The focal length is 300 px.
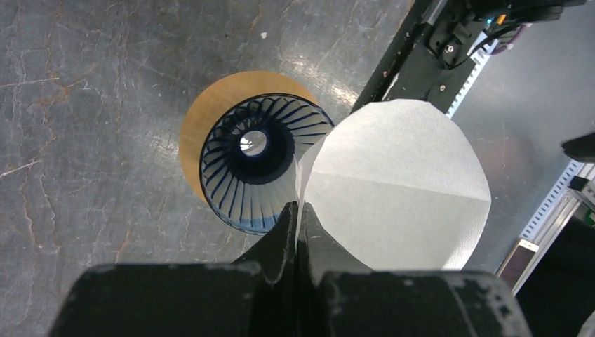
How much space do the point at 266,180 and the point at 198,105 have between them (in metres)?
0.078

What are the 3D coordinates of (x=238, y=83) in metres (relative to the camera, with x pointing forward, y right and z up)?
(0.222, -0.047, 0.063)

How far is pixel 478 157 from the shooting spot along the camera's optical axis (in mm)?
526

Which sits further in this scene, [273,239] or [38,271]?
[38,271]

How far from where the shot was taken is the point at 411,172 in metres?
0.128

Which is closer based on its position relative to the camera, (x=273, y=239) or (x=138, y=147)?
(x=273, y=239)

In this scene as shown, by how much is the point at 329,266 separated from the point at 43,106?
364 millimetres

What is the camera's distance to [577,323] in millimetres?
775

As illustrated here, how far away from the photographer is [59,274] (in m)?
0.358

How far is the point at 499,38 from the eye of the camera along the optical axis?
46.6 centimetres

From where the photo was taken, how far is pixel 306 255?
8.2 centimetres

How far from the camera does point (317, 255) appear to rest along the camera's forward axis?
81 millimetres

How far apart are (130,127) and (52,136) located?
0.074 m

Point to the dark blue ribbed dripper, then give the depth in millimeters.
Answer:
(227, 165), 230 millimeters

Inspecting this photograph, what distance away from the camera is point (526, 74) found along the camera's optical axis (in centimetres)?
50.5

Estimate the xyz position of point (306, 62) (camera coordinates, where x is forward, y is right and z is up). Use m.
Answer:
(0.379, 0.006, 0.133)

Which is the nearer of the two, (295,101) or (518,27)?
(295,101)

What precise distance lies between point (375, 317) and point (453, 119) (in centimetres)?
51.7

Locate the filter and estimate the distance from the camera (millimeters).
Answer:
[396, 190], 129 millimeters
